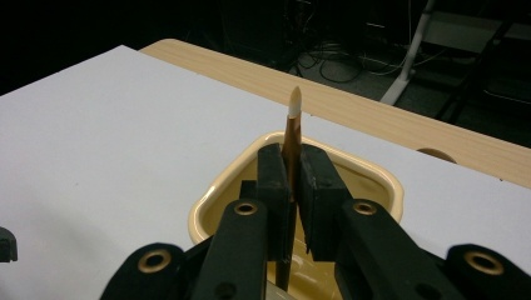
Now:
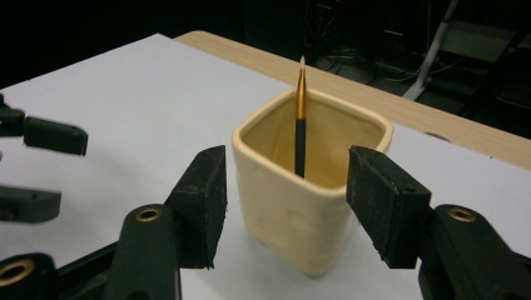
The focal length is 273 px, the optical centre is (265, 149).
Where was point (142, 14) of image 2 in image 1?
[111, 19]
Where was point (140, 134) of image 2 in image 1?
[98, 173]
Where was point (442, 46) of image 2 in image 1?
[425, 38]
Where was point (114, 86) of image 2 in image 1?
[69, 113]
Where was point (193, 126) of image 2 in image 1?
[161, 160]
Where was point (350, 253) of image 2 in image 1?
out of view
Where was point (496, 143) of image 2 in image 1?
[501, 156]
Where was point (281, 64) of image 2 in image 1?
[260, 74]
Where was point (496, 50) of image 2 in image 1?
[478, 40]
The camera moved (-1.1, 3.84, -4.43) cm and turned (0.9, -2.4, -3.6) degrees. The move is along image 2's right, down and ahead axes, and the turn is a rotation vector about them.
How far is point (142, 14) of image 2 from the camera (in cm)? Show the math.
In image 1: (111, 19)
Lens distortion: small
With the camera's turn undone = (111, 19) rotated by (-0.9, 2.4, 3.6) degrees = (135, 18)
Parallax in x = 135 - 142 = -7 px, too small to triangulate
Depth ≈ 120.3 cm
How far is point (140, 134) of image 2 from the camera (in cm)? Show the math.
In image 1: (98, 173)
Lens distortion: small
With the camera's turn undone = (98, 173) rotated by (-0.9, 2.4, 3.6) degrees = (112, 167)
Parallax in y = 167 - 134 = 33 px
Pixels from centre = 167 - 149 = 18 px
Depth = (focal length × move down - pixels from centre × move ahead) / parallax = (273 × 3.84 - 18 × (-4.43)) / 33 = (1048.32 - (-79.74)) / 33 = 1128.06 / 33 = 34.2 cm
